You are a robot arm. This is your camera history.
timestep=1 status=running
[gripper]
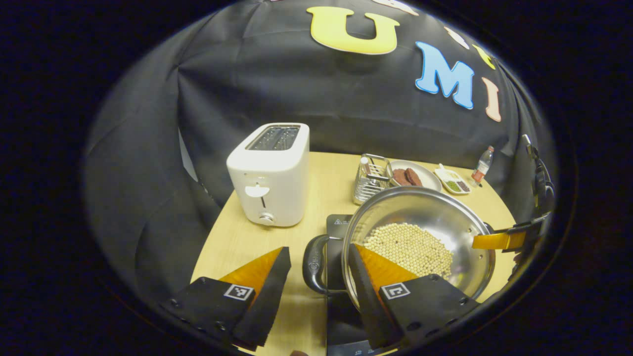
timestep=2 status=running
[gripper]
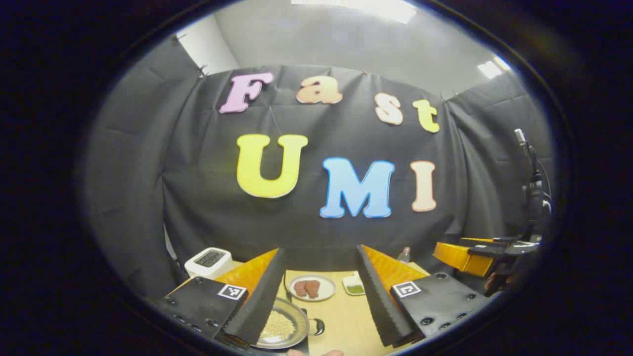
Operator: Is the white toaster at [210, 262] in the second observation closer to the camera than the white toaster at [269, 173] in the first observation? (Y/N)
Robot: N
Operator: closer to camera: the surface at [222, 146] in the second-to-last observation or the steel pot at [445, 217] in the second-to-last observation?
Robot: the steel pot at [445, 217] in the second-to-last observation
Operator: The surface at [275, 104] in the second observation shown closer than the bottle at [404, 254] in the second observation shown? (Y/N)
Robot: N
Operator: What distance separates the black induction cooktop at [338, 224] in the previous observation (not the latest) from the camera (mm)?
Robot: approximately 279 mm
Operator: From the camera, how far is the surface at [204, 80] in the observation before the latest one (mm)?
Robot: approximately 355 mm
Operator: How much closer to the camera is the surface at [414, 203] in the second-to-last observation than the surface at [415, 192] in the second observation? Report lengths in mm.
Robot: 535 mm
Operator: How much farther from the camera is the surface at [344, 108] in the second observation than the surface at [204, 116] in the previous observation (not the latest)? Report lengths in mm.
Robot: 340 mm
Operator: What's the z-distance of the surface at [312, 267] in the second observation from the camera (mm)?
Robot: approximately 734 mm
